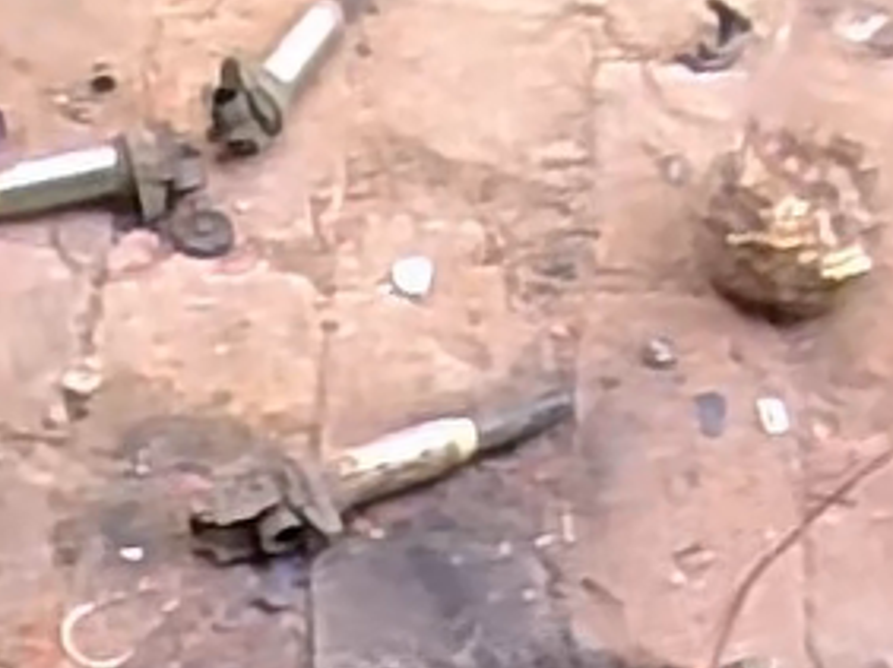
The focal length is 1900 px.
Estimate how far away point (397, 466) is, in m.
0.86
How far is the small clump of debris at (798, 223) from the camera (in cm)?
94.0
